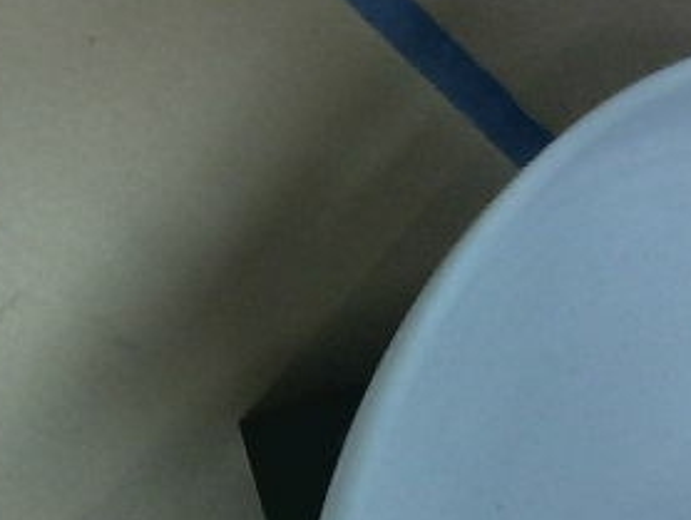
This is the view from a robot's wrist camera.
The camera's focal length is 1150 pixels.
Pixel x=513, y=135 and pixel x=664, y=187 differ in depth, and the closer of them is pixel x=664, y=187.
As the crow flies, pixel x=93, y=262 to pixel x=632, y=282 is 11.2 cm.
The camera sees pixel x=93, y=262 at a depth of 24.9 cm.
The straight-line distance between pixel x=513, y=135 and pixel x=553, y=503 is 8.6 cm.
